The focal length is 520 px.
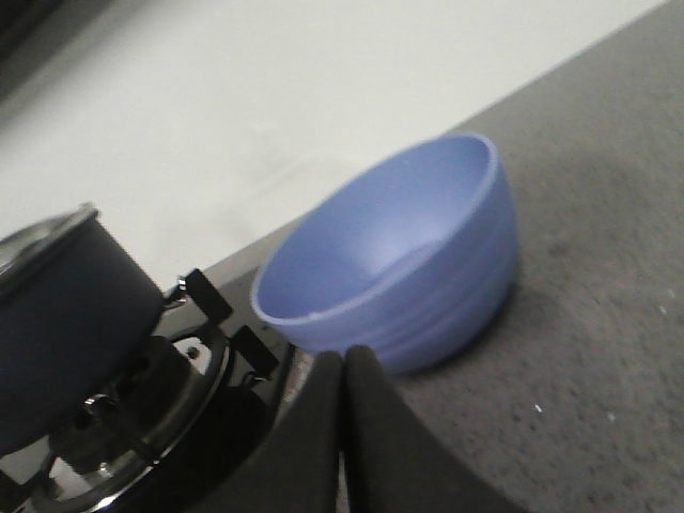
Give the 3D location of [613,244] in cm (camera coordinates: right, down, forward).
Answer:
(13.2, -0.1, 25.9)

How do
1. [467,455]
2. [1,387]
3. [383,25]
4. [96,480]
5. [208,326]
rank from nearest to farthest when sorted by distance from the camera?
[467,455], [1,387], [96,480], [208,326], [383,25]

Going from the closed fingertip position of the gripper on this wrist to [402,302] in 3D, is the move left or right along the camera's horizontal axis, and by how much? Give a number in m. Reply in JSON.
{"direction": "right", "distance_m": 0.022}

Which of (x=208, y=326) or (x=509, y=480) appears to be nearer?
(x=509, y=480)

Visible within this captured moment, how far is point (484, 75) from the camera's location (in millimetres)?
527

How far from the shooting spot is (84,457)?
35.9cm

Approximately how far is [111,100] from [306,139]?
217mm

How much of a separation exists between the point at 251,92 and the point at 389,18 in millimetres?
161

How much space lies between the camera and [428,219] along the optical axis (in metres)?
0.314

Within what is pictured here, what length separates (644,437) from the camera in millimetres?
178

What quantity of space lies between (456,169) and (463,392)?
0.404 feet

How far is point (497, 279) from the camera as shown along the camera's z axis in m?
0.234

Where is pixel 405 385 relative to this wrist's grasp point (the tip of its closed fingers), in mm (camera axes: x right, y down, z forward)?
(29, 39, 149)

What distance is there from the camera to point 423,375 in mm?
263

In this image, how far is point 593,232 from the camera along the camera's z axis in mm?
275

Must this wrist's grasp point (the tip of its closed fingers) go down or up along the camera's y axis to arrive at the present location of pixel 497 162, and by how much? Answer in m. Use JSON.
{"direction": "up", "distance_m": 0.068}

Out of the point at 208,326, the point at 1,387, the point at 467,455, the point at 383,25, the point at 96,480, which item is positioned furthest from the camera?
the point at 383,25

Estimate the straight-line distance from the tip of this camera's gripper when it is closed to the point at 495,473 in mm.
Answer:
113

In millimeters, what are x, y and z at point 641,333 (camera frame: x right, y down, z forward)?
(117, 35, 210)

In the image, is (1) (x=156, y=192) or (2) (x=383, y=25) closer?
(2) (x=383, y=25)

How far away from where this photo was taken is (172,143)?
23.38 inches

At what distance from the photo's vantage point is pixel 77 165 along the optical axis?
2.024 ft

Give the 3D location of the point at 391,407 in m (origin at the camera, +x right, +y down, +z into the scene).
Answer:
(0.007, 0.027, 0.086)

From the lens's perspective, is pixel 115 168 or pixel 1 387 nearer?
pixel 1 387

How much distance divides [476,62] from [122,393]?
1.410 ft

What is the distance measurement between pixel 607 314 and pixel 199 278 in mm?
305

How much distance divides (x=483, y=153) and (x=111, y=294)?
246mm
